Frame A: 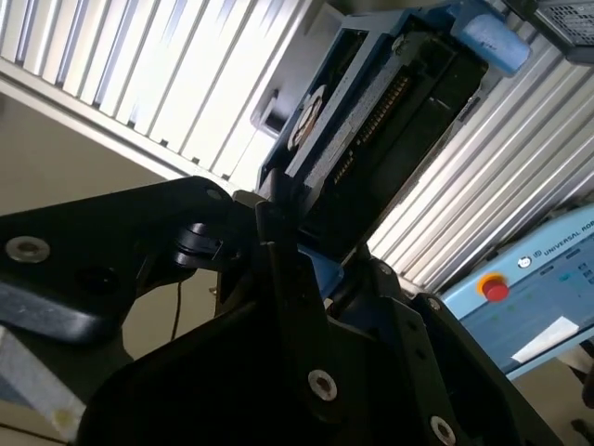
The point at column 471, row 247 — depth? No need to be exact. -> 0.50 meters or so.
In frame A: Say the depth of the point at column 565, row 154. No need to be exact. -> Approximately 0.44 meters.
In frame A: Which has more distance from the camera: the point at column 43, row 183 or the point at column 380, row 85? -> The point at column 43, row 183 is the more distant one.
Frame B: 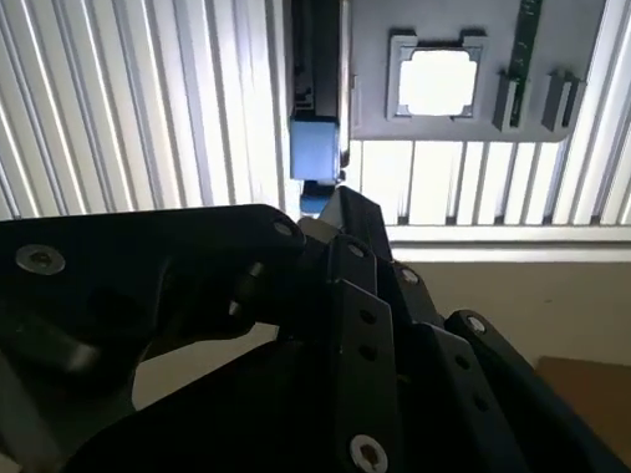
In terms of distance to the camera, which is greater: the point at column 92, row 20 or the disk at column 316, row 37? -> The point at column 92, row 20, by depth.
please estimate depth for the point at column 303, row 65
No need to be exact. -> Roughly 0.20 meters from the viewpoint.
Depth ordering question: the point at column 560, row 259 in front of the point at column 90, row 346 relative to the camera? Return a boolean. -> False
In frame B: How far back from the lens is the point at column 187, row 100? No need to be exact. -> 0.36 meters.
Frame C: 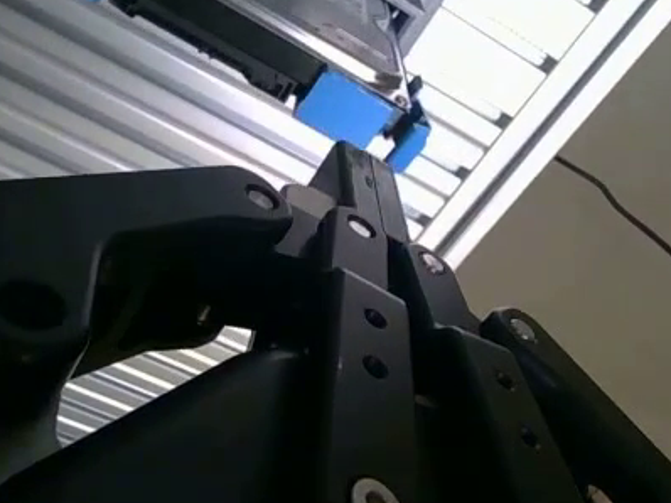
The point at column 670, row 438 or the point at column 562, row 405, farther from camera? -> It would be the point at column 670, row 438.
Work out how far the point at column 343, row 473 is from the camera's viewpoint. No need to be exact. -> I'd estimate 0.07 meters.
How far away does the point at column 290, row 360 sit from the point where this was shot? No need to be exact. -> Roughly 0.09 meters.
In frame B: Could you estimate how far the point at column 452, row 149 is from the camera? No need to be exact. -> That's 0.37 meters.
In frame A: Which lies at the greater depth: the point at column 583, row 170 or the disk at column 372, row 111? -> The point at column 583, row 170 is the farther one.
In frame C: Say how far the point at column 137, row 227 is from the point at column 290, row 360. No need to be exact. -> Around 0.03 meters, point to point.
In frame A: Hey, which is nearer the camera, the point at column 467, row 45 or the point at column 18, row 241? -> the point at column 18, row 241
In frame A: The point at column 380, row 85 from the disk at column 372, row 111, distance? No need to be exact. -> Looks like 0.01 meters.
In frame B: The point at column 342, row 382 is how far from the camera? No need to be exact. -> The depth is 0.07 meters.
